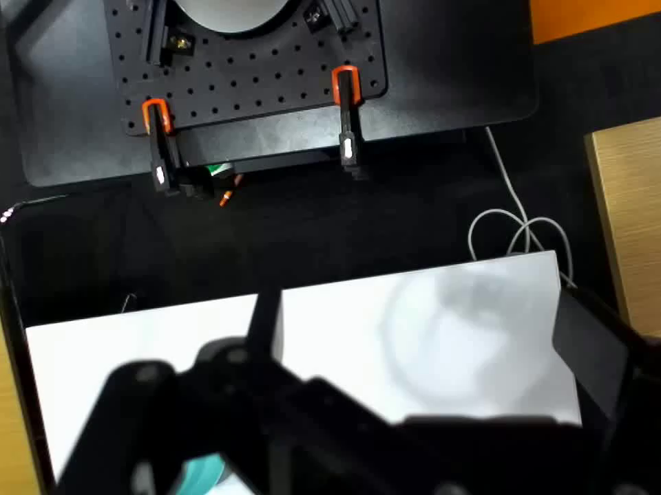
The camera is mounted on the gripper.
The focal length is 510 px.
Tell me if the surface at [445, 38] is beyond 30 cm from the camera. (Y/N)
Y
